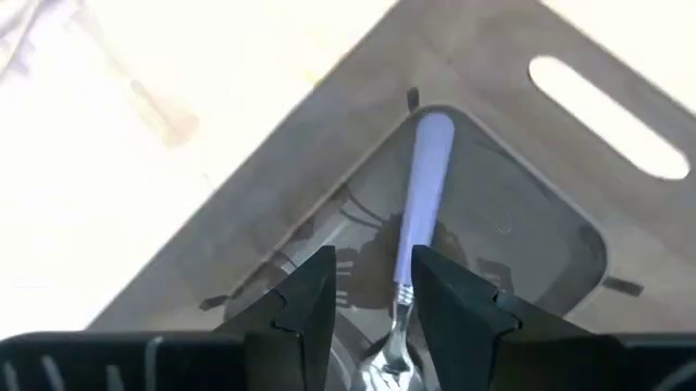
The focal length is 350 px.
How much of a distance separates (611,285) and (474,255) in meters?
0.061

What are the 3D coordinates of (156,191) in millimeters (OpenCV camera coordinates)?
(-115, -4, 214)

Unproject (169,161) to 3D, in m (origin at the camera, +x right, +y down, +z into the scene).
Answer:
(-0.107, -0.022, 0.214)

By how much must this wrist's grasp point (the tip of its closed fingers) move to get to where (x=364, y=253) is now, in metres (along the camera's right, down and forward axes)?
(0.000, 0.011, 0.075)

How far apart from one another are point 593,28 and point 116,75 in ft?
0.921

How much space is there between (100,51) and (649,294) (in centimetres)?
33.9

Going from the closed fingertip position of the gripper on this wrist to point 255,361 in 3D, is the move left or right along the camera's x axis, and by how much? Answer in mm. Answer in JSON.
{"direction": "left", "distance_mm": 20}

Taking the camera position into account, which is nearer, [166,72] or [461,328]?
[461,328]

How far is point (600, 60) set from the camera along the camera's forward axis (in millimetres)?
176

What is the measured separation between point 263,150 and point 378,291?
3.99 inches

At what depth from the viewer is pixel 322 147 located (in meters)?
0.195

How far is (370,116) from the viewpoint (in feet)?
0.628

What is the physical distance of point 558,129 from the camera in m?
0.174

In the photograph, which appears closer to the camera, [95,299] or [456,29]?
[456,29]

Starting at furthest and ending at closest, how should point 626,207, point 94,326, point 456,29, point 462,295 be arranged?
point 94,326, point 456,29, point 626,207, point 462,295

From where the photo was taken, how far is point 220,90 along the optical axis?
213mm

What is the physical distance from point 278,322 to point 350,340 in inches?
5.13

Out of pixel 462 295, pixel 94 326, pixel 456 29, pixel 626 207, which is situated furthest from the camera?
pixel 94 326

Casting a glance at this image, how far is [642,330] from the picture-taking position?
154mm

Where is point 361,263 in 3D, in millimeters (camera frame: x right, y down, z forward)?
(9, 34, 184)

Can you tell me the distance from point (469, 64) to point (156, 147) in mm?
189

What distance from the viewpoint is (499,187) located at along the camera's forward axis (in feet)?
0.574

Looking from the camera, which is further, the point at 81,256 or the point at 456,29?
the point at 81,256

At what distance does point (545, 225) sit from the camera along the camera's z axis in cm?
16.9

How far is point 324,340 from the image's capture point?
0.081m

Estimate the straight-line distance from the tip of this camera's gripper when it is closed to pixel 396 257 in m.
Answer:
0.074

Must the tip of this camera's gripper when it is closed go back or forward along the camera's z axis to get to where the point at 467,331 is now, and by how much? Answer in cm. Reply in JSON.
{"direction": "back", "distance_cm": 3.8}
